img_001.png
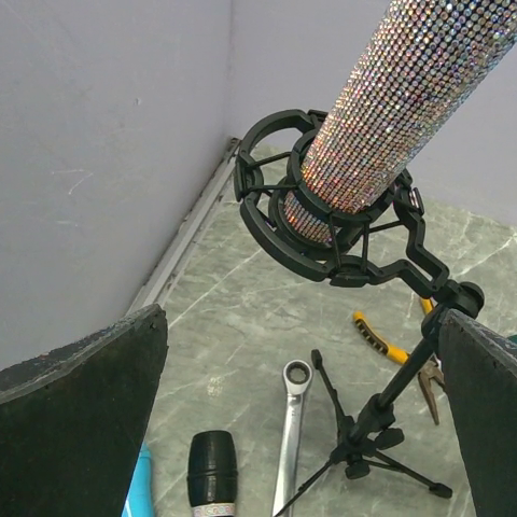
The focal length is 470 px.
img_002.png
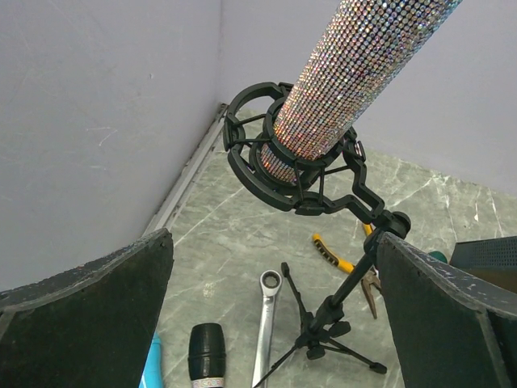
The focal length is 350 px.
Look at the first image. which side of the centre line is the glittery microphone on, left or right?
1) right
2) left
1)
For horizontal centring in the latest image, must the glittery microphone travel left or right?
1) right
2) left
2)
